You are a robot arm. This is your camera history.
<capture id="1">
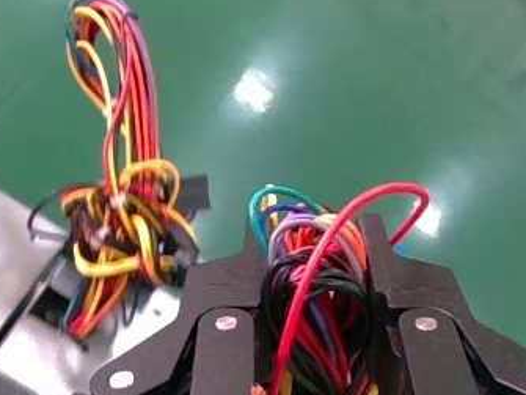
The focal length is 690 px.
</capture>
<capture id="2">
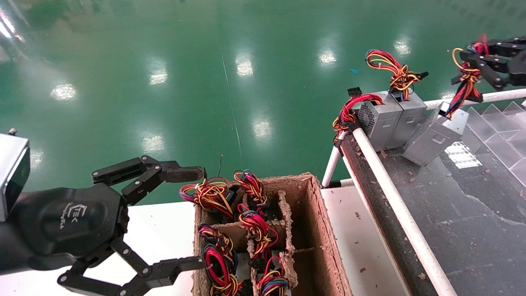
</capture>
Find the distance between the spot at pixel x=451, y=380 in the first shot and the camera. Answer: Looks like 0.094 m.
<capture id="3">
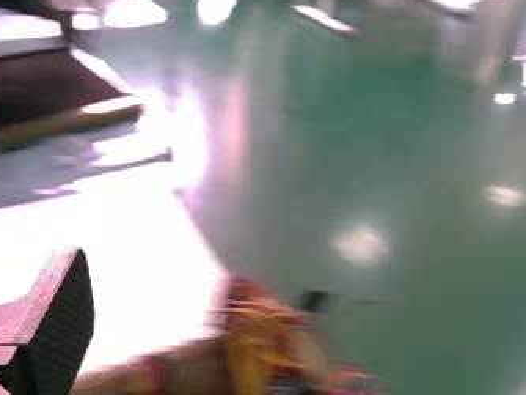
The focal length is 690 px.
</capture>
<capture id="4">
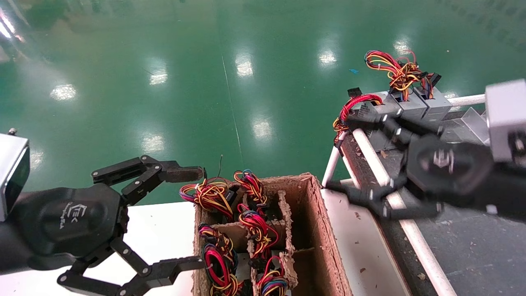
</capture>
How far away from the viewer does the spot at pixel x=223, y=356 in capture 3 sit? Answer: 0.451 m or so.
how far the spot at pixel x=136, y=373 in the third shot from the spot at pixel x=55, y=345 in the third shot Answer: Approximately 0.324 m.
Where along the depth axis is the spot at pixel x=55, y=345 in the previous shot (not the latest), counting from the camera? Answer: Estimated at 0.124 m.
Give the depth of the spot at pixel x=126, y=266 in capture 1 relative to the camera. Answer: The depth is 0.278 m.
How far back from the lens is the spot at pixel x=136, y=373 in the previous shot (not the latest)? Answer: The camera is 0.433 m from the spot at pixel x=136, y=373 in the previous shot (not the latest).
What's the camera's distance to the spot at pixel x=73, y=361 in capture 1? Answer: It's roughly 0.285 m from the lens.
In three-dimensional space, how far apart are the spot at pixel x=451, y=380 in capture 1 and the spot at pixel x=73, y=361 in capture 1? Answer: roughly 0.223 m
